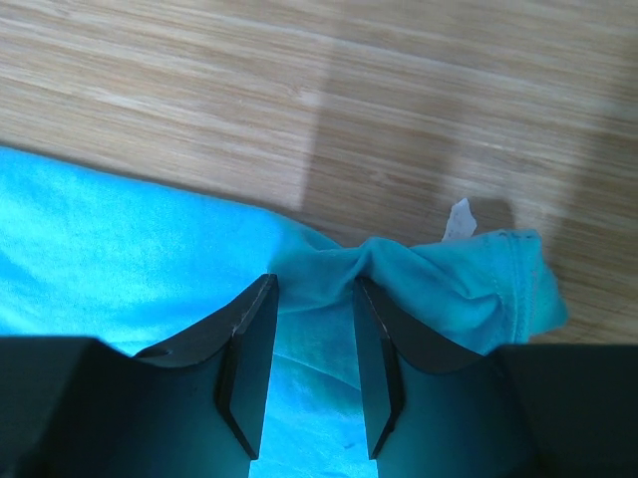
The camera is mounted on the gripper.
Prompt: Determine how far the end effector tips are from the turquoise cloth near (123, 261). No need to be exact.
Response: The fingertips are 0.08 m from the turquoise cloth near (123, 261).

